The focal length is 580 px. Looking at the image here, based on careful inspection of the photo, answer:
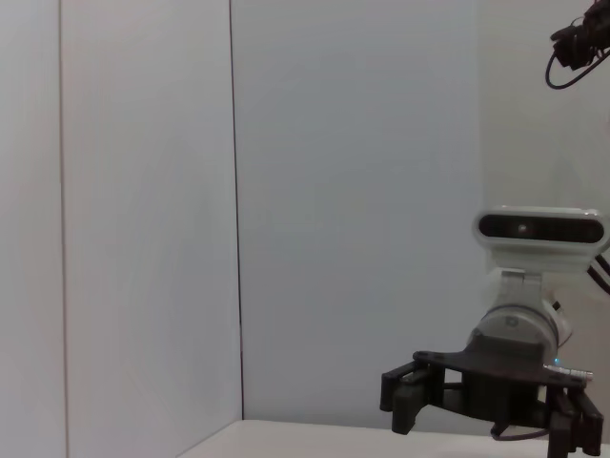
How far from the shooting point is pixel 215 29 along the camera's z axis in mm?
838

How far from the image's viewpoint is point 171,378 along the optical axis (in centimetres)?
71.6

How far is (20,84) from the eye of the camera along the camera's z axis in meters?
0.510

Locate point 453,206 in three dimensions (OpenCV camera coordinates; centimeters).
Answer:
(21.3, -3.4, 80.3)

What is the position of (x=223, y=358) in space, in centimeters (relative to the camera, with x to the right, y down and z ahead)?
(-10.7, 18.1, 82.8)

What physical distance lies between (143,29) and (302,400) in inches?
21.52

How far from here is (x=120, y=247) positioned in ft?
2.063

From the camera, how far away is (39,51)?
1.744 feet

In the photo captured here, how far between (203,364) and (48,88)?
0.407 metres

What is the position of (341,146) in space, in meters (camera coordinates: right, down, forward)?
(0.062, -0.123, 0.836)

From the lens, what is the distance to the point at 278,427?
839mm

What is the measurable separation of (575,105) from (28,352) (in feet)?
2.582

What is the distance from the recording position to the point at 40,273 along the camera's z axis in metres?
0.524

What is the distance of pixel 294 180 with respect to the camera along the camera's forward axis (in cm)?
85.2

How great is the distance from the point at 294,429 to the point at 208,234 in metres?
0.304

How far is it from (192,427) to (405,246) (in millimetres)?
375

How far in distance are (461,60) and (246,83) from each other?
310mm

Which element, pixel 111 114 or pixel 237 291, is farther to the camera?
pixel 237 291

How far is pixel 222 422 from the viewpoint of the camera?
2.714ft
